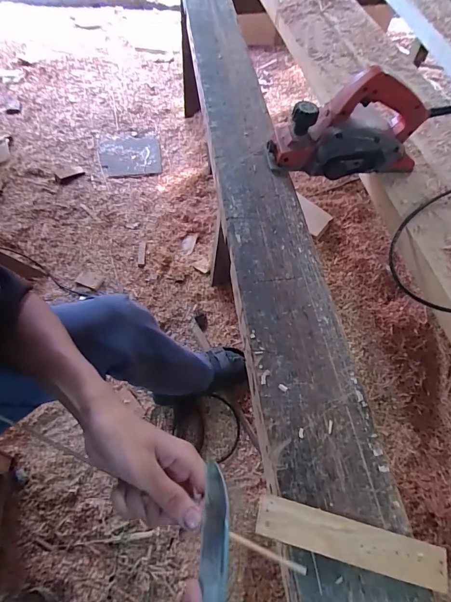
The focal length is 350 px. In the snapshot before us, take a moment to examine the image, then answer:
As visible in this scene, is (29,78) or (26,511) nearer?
(26,511)

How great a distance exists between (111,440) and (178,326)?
757 millimetres

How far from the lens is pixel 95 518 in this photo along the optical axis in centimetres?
77.4

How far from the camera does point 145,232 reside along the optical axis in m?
1.223

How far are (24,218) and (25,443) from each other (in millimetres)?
745

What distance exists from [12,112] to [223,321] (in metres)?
1.373

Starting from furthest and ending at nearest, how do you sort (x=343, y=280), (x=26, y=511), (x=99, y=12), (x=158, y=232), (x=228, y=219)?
(x=99, y=12) > (x=158, y=232) > (x=343, y=280) > (x=26, y=511) > (x=228, y=219)

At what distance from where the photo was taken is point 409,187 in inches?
24.91

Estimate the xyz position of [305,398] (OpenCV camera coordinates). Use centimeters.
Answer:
(9.4, 11.5, 41.0)

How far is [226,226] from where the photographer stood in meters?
0.551

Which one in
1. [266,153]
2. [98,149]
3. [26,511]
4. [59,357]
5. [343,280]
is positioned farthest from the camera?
[98,149]

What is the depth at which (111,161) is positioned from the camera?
141.6cm

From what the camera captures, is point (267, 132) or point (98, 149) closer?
point (267, 132)

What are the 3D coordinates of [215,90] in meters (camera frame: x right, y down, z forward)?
(-0.021, -0.430, 0.712)

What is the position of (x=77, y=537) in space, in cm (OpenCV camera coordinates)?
(-32.0, 51.2, 75.4)

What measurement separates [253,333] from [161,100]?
5.097ft

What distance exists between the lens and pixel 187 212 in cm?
126.4

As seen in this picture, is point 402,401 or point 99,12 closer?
point 402,401

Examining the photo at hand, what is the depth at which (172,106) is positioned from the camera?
5.080ft

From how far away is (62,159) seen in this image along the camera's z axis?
1.361 metres

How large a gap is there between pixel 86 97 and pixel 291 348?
5.596 feet

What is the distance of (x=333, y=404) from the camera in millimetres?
407

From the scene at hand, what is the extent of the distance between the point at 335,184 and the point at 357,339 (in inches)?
22.81
